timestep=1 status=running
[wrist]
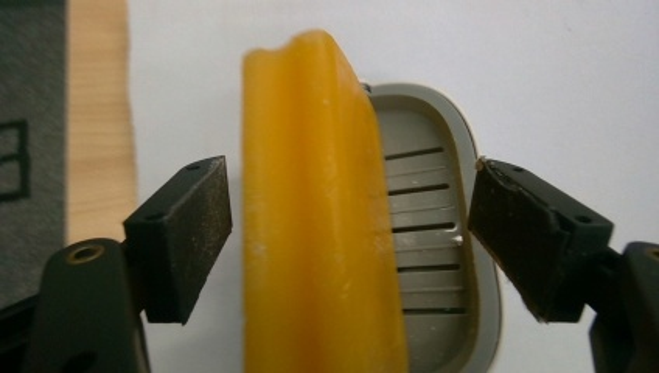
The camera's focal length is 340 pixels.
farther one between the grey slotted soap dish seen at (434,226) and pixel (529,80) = pixel (529,80)
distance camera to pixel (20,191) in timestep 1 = 72.5 centimetres
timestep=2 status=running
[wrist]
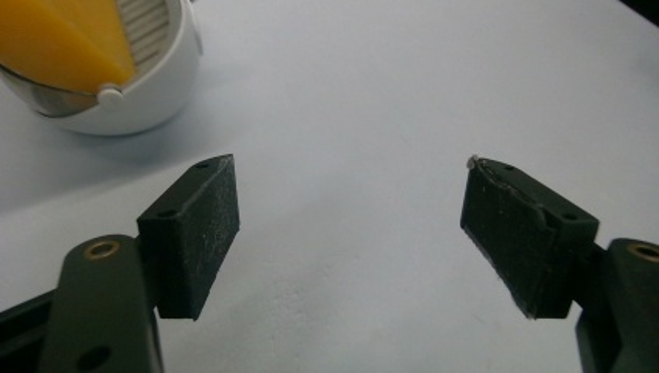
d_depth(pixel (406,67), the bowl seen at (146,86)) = 12.9 centimetres
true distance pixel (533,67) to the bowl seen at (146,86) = 33.0 centimetres
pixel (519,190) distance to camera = 8.4 centimetres
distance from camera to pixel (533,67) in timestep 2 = 31.6 centimetres
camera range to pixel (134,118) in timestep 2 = 16.1 centimetres
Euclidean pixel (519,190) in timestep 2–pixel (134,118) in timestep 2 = 16.4 centimetres
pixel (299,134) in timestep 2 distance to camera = 21.2 centimetres
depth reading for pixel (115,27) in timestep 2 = 16.9 centimetres
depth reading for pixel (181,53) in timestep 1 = 18.8 centimetres
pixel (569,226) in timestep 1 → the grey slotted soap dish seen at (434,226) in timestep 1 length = 7.7 centimetres
